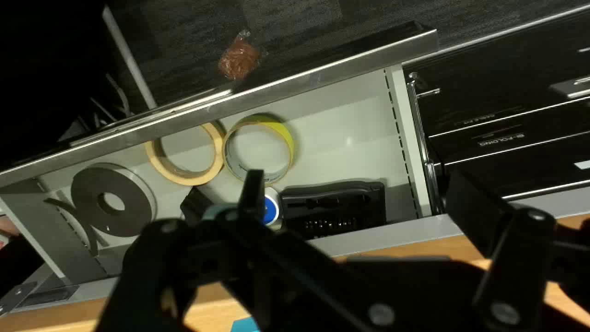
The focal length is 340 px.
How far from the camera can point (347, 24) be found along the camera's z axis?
1072mm

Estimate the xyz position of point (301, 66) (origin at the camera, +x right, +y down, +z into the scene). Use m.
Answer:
(0.004, -0.090, 0.302)

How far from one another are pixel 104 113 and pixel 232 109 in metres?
1.137

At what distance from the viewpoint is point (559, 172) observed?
32.2 cm

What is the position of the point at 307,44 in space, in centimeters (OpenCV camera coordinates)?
(3.4, -40.6, 111.6)

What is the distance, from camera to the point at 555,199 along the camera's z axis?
0.960ft

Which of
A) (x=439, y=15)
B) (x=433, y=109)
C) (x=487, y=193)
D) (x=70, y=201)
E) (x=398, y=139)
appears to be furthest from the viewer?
(x=439, y=15)

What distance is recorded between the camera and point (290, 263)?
0.278 feet

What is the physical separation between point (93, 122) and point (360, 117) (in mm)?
1213

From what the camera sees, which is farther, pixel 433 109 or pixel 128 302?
pixel 433 109

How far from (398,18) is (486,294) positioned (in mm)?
1115

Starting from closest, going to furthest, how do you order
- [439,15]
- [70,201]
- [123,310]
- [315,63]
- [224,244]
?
[123,310] < [224,244] < [315,63] < [70,201] < [439,15]

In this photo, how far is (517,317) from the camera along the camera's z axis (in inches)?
2.63

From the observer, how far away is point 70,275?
492mm

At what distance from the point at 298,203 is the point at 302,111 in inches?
4.48

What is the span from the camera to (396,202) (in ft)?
1.383

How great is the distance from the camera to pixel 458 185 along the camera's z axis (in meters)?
0.151

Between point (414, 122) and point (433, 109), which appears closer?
point (414, 122)

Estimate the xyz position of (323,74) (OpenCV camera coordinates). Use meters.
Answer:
(0.023, -0.078, 0.282)

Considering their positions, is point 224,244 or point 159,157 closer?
point 224,244

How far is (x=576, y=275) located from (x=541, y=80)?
52.7 centimetres

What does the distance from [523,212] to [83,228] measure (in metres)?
0.565

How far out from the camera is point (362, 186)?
398 millimetres
